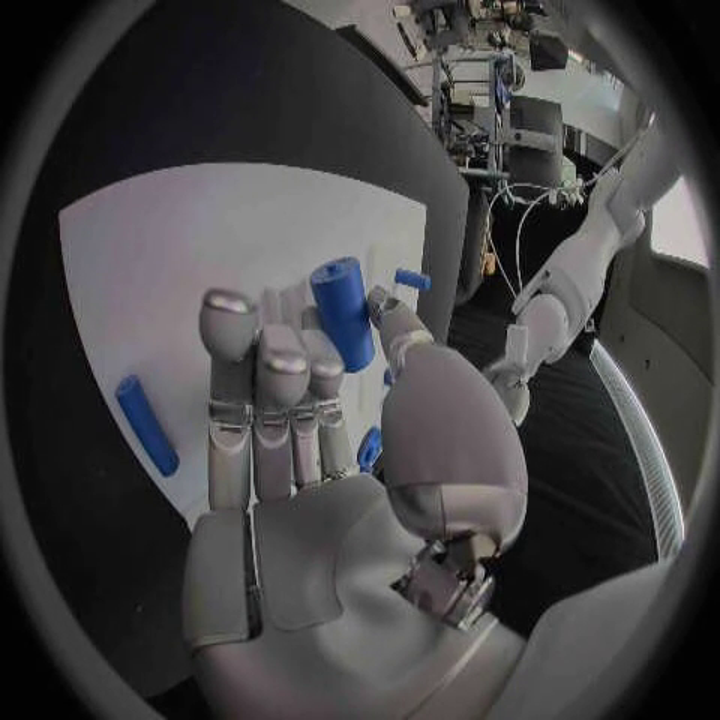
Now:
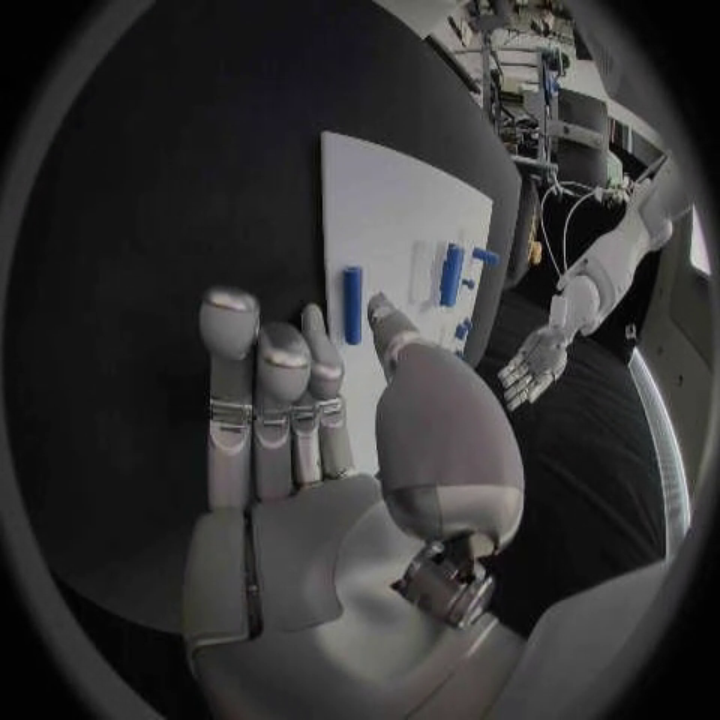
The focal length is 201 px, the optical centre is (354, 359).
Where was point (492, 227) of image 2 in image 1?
[431, 243]
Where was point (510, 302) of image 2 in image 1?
[466, 314]
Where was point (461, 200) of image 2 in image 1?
[367, 212]
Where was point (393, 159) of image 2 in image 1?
[200, 179]
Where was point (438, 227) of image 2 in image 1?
[320, 259]
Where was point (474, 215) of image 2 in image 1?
[397, 231]
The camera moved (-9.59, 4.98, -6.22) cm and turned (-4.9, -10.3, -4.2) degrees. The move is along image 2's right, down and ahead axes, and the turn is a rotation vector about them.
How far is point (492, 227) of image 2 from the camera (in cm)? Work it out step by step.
In image 1: (431, 243)
Lens distortion: too large to triangulate
Estimated depth ≈ 34.8 cm
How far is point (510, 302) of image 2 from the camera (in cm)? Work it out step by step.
In image 1: (466, 314)
Lens distortion: too large to triangulate
Estimated depth ≈ 199.2 cm
